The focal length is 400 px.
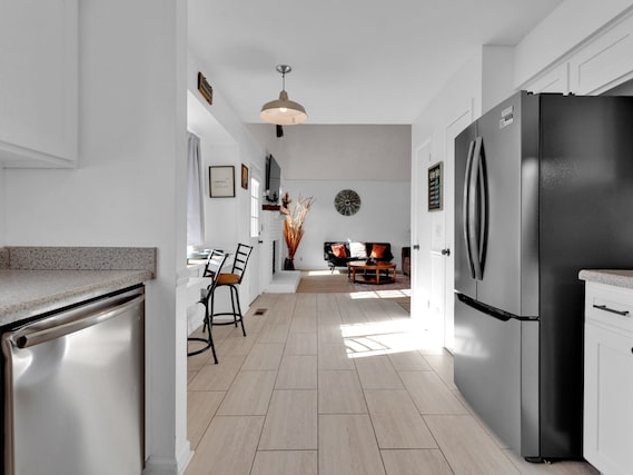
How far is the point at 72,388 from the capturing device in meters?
1.18

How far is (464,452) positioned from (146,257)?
1706mm

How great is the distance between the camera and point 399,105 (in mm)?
4359

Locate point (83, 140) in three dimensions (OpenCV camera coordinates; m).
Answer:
(-0.96, -0.40, 1.71)

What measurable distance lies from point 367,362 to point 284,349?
0.78m

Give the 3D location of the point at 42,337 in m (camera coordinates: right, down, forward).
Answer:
(-0.70, 0.26, 1.06)

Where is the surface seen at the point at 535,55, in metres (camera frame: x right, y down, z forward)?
(1.45, -1.21, 2.63)

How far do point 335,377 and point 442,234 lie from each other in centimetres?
169

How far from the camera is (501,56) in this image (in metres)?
2.92

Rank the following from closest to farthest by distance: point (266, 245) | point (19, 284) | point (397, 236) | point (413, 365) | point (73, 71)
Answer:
point (19, 284) < point (73, 71) < point (413, 365) < point (266, 245) < point (397, 236)

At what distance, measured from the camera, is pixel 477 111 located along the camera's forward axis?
293cm

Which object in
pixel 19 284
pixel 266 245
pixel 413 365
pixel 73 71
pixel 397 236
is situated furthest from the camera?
pixel 397 236

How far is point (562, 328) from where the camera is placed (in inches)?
70.7

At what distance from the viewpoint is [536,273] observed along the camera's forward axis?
1.80 meters

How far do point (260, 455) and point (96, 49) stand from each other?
1917 mm

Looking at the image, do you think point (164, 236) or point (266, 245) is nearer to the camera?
point (164, 236)

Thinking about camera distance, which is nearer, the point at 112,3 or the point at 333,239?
the point at 112,3

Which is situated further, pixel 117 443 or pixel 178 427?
pixel 178 427

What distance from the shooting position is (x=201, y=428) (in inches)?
85.3

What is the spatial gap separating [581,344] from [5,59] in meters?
2.47

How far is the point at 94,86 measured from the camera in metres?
1.70

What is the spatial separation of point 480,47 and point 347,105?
1724 millimetres

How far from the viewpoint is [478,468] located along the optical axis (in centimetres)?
177
